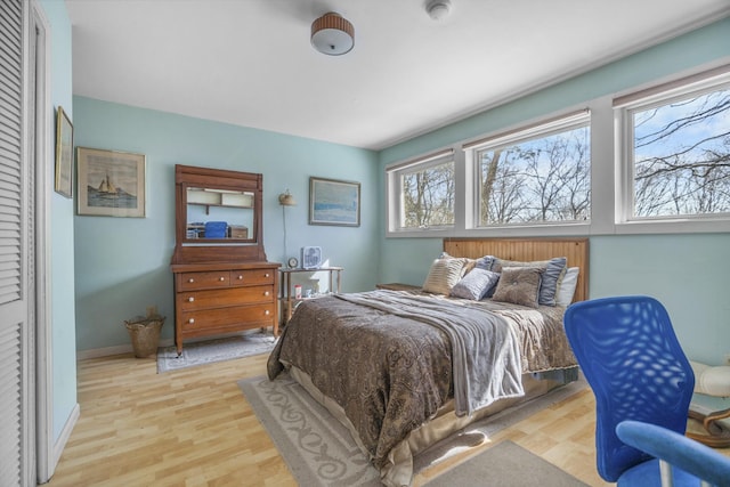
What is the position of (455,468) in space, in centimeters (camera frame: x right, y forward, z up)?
(45, 165, -111)

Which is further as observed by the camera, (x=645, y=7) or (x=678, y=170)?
(x=678, y=170)

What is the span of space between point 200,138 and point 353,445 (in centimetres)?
353

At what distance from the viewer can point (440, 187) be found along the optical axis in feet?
14.1

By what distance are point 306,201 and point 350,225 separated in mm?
756

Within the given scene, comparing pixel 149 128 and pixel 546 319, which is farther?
pixel 149 128

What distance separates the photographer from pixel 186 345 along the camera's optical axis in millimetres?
3631

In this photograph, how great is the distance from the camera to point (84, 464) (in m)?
1.66

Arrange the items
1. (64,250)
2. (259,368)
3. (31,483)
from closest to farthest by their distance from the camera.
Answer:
(31,483) < (64,250) < (259,368)

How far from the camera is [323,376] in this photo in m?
2.11

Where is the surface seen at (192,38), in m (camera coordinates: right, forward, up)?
(-1.20, 2.31, 1.42)

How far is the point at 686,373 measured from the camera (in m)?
1.05

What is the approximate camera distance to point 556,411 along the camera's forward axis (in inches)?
86.4

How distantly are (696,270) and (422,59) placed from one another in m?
2.38

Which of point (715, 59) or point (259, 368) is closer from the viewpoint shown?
point (715, 59)

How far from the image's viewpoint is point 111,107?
131 inches

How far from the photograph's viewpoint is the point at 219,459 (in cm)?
171

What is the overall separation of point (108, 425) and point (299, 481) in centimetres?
133

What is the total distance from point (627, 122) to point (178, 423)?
3803 millimetres

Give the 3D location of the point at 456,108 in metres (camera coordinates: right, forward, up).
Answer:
(0.98, 3.57, 1.44)

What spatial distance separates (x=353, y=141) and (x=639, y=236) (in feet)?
11.3

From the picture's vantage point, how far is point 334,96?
10.6 ft

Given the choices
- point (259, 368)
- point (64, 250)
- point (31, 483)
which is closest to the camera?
point (31, 483)
